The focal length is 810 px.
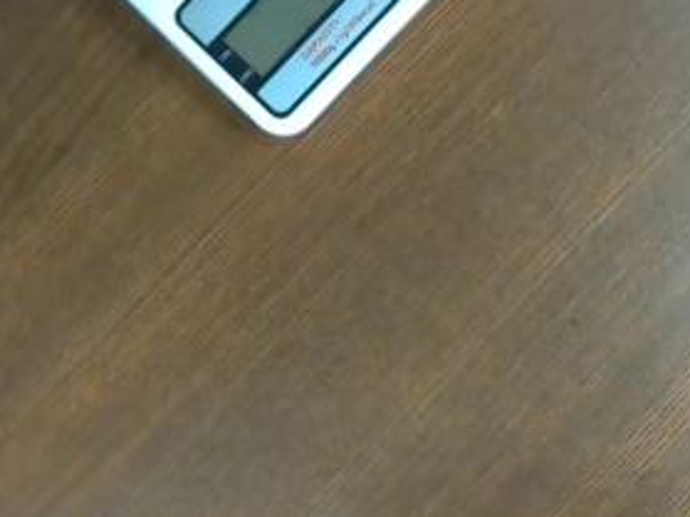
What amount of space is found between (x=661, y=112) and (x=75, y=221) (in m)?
0.230

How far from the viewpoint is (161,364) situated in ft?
1.018

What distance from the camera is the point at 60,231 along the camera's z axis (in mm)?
311

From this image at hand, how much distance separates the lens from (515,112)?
1.002 feet

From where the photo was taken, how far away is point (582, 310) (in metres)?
0.305

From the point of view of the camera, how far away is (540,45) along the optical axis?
1.000 feet

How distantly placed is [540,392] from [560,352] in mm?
17

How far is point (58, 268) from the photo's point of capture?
31.1cm

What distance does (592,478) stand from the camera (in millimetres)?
306

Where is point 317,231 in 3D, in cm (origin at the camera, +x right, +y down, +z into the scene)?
(-1.0, -1.1, 30.8)

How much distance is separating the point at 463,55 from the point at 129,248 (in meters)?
0.149

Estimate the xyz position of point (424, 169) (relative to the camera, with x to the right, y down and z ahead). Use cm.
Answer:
(3.0, -3.4, 30.7)

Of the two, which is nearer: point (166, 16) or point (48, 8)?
point (166, 16)

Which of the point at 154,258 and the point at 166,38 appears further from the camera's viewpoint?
the point at 154,258

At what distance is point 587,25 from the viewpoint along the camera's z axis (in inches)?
11.98

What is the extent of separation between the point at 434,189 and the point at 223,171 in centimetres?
8.1

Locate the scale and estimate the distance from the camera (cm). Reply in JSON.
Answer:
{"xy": [302, 3], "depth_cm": 29.0}
